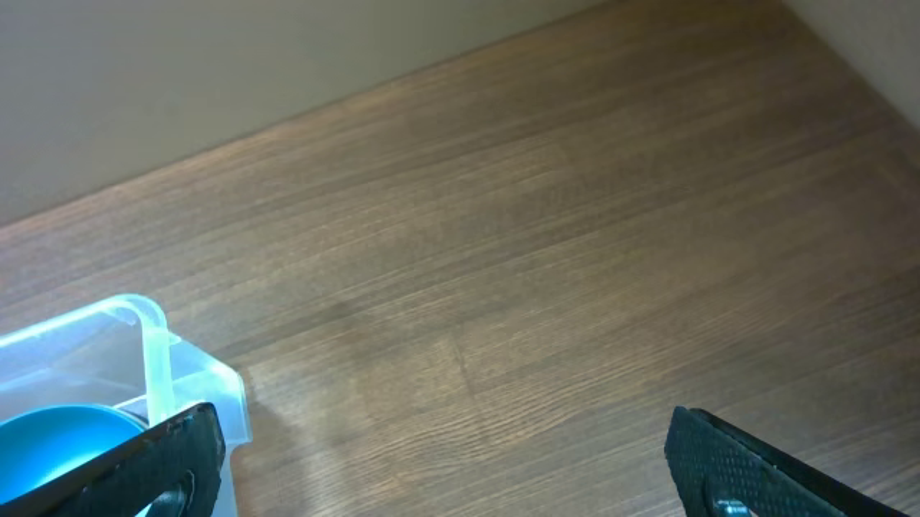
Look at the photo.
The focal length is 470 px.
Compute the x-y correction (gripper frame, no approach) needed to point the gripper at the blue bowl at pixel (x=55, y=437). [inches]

Left 11.3 in, down 7.2 in.

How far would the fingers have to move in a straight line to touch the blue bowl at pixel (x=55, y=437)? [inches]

About 15.1 in.

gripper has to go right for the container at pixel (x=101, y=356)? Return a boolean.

False

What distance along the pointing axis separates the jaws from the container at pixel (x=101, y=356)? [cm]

About 18.6 cm.

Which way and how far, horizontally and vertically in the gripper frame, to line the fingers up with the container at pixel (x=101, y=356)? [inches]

Left 9.6 in, down 4.8 in.

